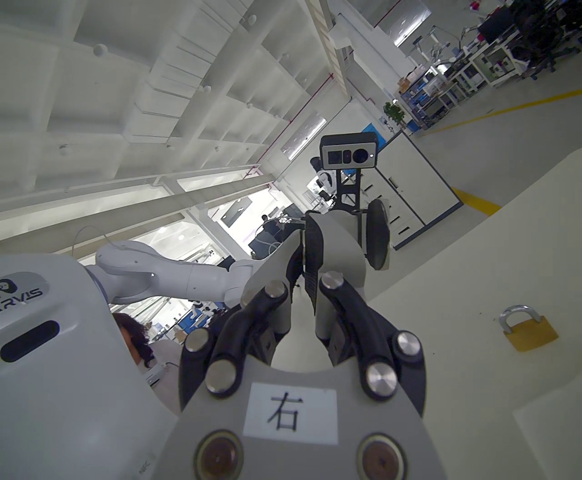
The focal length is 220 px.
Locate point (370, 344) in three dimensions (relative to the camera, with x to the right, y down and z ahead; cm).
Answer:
(2.4, 3.5, 6.6)

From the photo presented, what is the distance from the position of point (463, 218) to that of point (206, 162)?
4.745 meters

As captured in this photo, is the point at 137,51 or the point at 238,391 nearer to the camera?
the point at 238,391

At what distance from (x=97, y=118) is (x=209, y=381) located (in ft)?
12.217

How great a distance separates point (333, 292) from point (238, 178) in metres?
6.016

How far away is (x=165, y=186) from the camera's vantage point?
160.35 inches

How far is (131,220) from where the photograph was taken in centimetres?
351.9

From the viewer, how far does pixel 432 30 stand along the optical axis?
13.807 ft

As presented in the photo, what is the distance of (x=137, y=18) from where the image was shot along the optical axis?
6.671 ft

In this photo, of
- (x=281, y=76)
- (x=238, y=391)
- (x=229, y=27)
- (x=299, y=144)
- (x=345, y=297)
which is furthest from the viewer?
(x=299, y=144)

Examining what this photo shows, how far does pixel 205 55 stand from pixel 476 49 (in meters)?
4.446

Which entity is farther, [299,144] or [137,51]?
[299,144]

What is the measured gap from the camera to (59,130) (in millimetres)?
2235

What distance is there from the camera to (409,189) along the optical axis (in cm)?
206.9

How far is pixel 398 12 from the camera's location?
433.7 centimetres

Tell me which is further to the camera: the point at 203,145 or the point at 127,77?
the point at 203,145

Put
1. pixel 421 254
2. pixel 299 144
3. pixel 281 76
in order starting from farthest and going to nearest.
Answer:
1. pixel 299 144
2. pixel 281 76
3. pixel 421 254

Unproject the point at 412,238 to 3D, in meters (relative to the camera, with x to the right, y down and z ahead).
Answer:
(1.212, 0.094, 2.187)

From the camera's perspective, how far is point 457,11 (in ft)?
12.590

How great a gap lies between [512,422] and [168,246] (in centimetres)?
563.1

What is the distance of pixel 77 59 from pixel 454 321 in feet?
11.203

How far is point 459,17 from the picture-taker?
3.848m

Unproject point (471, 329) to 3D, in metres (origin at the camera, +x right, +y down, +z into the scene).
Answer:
(0.255, 0.143, 0.296)
